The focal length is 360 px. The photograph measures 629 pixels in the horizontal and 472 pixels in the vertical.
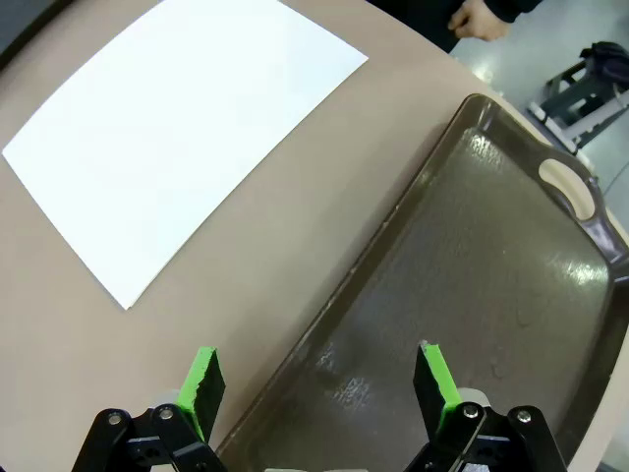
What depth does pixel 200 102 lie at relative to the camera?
0.266 m

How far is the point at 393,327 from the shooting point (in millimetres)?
249

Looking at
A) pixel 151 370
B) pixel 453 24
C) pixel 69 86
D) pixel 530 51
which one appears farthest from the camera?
pixel 530 51

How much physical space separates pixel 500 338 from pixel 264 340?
0.189 metres

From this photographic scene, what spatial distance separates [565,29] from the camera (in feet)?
5.796

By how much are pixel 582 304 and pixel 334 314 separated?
0.256 metres

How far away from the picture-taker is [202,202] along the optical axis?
0.825 ft

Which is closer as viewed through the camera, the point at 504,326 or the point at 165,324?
the point at 165,324

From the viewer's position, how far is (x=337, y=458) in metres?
0.226

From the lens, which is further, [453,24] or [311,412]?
[453,24]

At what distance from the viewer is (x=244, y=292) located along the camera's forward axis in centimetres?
24.5

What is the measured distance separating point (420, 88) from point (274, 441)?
0.319 metres

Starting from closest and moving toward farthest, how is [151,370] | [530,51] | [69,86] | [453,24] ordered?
[151,370], [69,86], [453,24], [530,51]

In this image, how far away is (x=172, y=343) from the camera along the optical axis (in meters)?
0.231

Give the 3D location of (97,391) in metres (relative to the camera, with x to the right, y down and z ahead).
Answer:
(-0.165, 0.109, 0.216)

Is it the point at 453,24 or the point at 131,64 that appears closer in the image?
the point at 131,64

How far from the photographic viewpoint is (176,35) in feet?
0.903

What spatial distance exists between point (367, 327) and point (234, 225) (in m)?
0.120

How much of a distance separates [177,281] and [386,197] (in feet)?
0.557

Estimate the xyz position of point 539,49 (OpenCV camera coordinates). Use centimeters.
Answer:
(137.0, -121.5, 162.8)

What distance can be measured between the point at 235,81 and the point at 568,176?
335mm

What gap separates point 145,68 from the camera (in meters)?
0.265

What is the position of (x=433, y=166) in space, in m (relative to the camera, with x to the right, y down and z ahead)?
(0.092, -0.063, 0.263)
